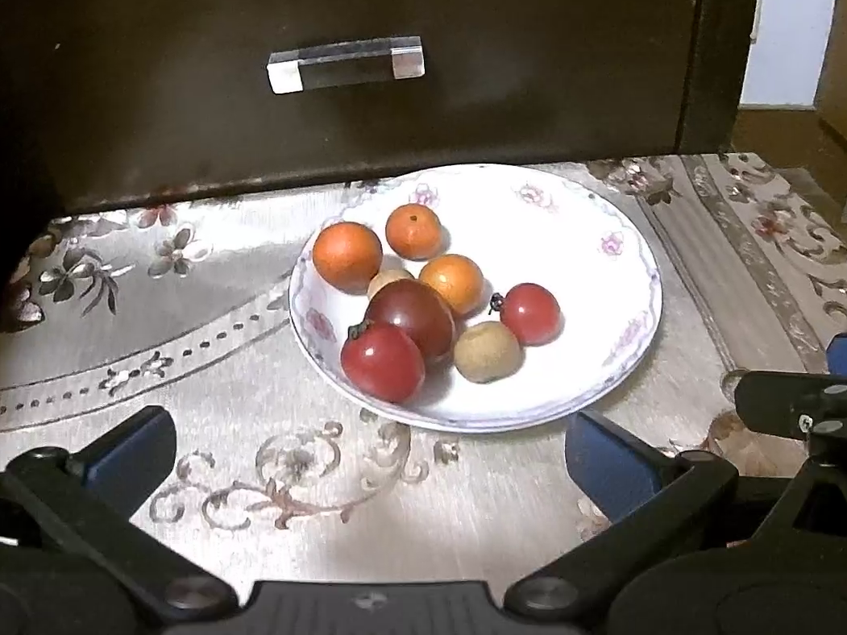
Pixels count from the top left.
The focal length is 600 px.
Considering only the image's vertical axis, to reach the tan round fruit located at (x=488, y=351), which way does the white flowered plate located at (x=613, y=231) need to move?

down

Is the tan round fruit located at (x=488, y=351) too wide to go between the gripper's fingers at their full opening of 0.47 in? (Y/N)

Y

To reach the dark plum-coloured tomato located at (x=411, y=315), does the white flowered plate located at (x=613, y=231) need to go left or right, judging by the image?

left

